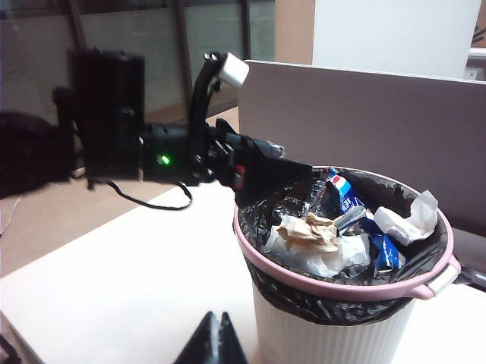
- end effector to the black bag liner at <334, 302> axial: 5.9in
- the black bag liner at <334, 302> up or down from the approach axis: down
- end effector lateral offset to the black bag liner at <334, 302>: 3.3in to the right
